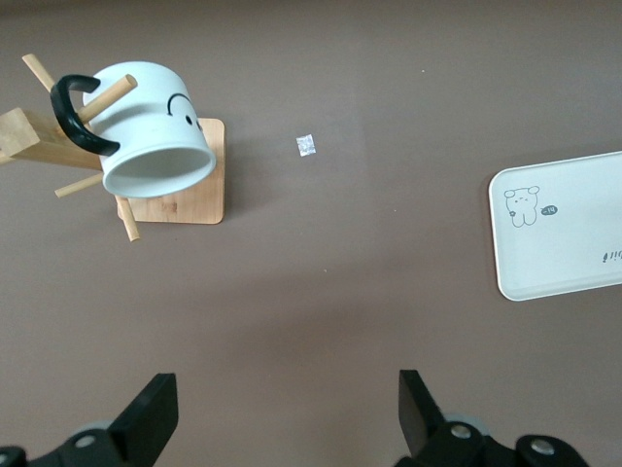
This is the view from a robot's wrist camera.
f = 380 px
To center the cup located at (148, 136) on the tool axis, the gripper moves 11.4 cm to the left and 12.7 cm up.
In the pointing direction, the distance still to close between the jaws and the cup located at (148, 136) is 12.9 cm.
